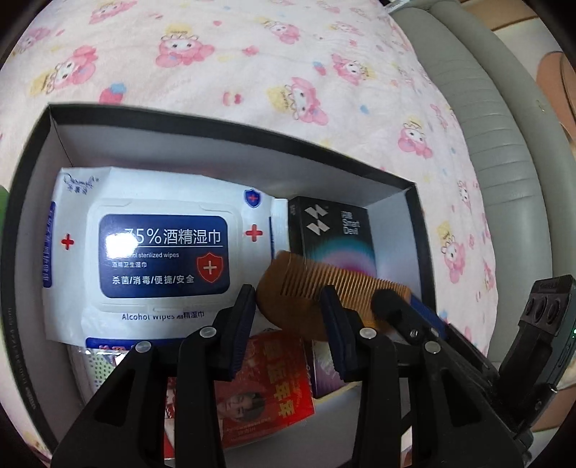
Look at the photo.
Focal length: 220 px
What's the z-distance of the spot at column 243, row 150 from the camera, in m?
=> 0.119 m
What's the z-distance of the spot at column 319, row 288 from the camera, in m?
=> 0.122 m
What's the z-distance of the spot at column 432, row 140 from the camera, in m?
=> 0.345 m
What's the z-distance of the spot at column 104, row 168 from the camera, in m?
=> 0.092 m
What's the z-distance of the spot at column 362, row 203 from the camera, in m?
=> 0.226 m
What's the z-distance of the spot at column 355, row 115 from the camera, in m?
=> 0.293 m
